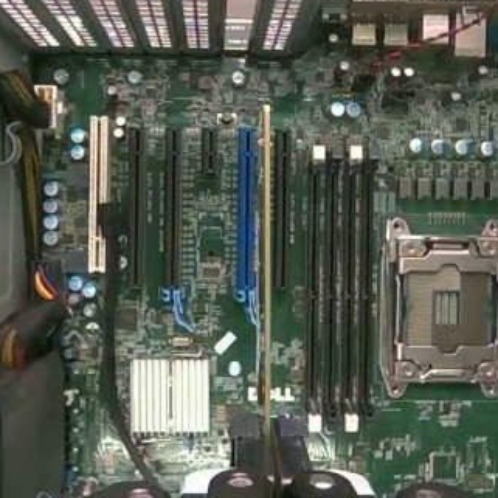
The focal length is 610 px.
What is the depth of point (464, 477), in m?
0.353
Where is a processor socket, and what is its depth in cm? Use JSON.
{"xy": [444, 311], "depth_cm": 35.0}
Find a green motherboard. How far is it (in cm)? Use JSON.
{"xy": [438, 143], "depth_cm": 34.4}
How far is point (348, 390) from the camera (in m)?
0.347
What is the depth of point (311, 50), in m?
0.350
